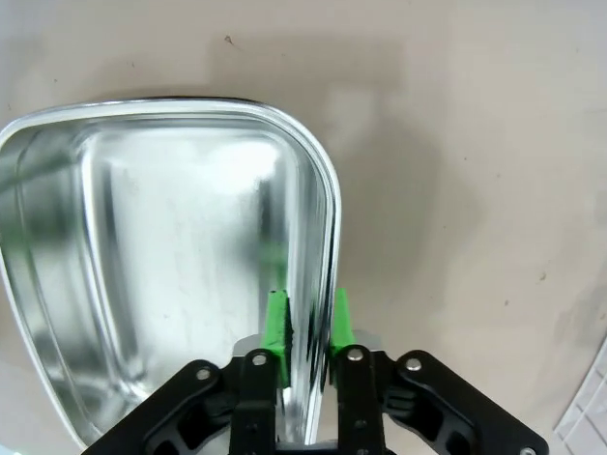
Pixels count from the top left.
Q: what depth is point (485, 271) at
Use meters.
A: 0.161m.
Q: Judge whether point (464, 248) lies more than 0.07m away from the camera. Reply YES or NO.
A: YES
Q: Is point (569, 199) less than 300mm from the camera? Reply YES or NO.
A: YES
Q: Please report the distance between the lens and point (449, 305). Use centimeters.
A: Depth: 16.7cm.
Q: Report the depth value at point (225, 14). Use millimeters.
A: It's about 122mm away.
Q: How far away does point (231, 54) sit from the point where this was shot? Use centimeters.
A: Estimated at 12.8cm.
